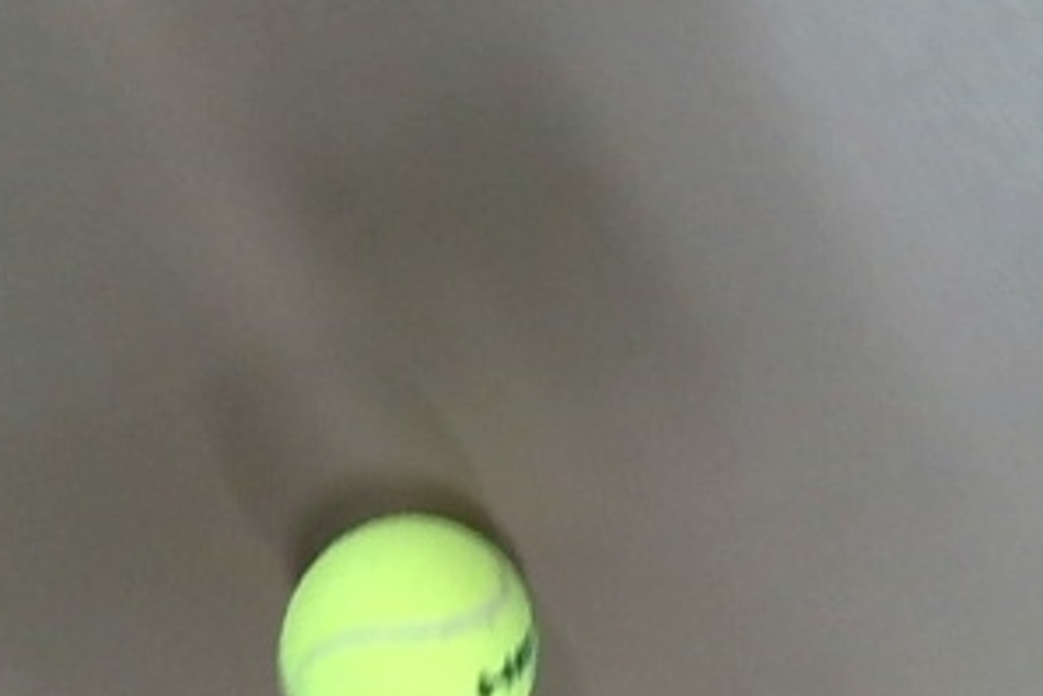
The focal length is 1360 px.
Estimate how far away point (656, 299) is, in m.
0.357
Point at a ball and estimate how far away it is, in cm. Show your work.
Position in the image: (411, 645)
Edge pixels: (284, 610), (537, 664)
Size in pixels = √((537 - 284)² + (664 - 610)²) = 259 px
Actual size ≈ 6.5 cm
Distance from the camera = focal length · actual size / size in pixels = 1360 · 6.5 / 259 = 34.1 cm
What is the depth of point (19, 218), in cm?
38.6
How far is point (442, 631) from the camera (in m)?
0.323
